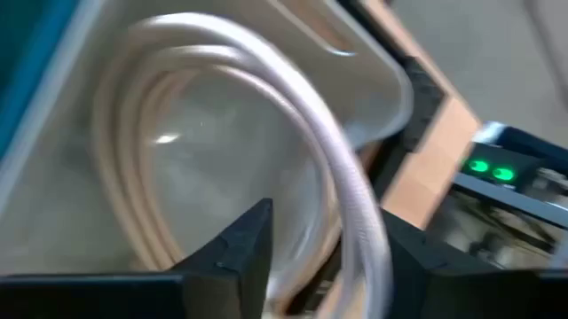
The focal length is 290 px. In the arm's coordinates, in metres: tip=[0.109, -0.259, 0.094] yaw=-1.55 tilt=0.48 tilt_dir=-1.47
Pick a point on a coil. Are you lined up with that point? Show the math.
Coil: at (359, 213)
Spot straight below the gripper: (236, 145)
Error right in the picture ~ -0.007 m (measured parallel to the ground, though from here the point appears right of the landing spot)
Error up in the picture ~ 0.014 m (measured parallel to the ground, though from here the point appears below the landing spot)
Picture right, in the arm's axes = (cos(yaw), sin(yaw)) = (cos(-1.55), sin(-1.55)) = (0.021, -1.000)
Picture up, in the arm's axes = (-sin(yaw), cos(yaw)) = (1.000, 0.021)
Move = error right * picture right + error up * picture up = -0.007 * (0.021, -1.000) + 0.014 * (1.000, 0.021) = (0.014, 0.007) m
Target = tip + move = (0.109, -0.259) + (0.014, 0.007) = (0.123, -0.252) m
Distance to move = sqrt(0.014**2 + 0.007**2) = 0.016 m
Lined up (within 0.02 m)? 0.016 < 0.02, so yes
